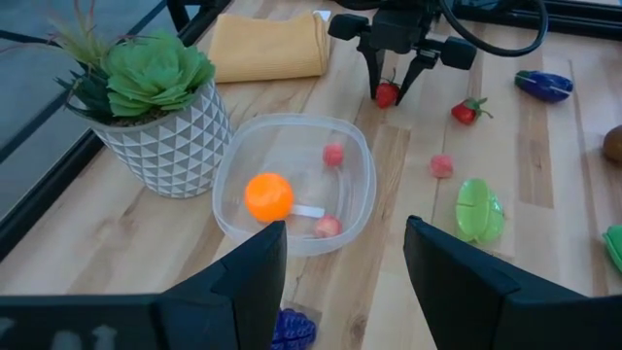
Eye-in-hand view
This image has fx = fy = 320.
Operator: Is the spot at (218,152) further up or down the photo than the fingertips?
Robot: Up.
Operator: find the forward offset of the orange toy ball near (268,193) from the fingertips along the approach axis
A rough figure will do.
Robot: 0.21m.
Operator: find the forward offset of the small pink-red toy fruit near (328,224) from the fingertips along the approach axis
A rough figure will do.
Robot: 0.21m.
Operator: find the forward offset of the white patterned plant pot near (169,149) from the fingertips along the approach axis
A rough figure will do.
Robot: 0.21m.
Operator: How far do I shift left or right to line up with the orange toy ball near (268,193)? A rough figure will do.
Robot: Left 0.06m.
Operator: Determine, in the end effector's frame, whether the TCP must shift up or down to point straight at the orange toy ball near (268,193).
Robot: Down.
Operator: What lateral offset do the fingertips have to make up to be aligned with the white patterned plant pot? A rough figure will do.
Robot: Left 0.15m.
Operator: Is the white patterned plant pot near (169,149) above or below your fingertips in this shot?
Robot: Above.
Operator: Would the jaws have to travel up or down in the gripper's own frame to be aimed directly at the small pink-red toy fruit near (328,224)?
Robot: Down.
